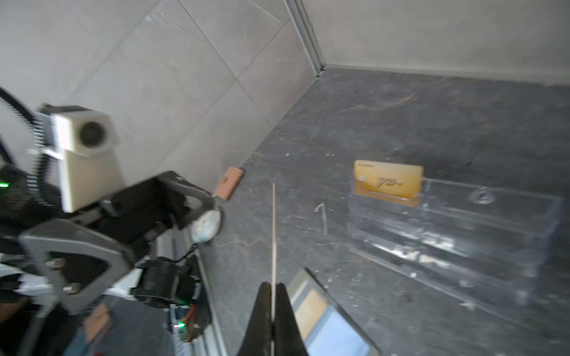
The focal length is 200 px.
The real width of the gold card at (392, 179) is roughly 5 centimetres.
